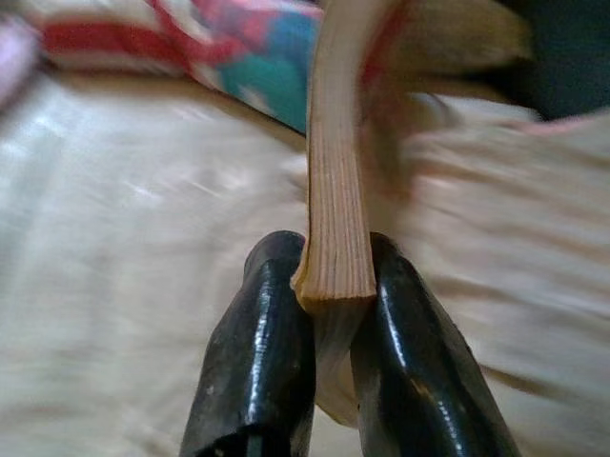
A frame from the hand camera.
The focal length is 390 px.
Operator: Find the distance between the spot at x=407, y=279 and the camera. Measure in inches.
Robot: About 2.6 inches
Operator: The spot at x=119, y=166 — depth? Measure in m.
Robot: About 0.649 metres
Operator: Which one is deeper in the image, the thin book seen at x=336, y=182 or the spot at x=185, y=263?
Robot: The spot at x=185, y=263
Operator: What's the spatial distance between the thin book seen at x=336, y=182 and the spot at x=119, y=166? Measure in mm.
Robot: About 664 millimetres
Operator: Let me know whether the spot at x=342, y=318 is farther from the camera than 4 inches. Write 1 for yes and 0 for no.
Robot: 0
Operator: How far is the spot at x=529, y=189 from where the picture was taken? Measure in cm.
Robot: About 45.0 centimetres
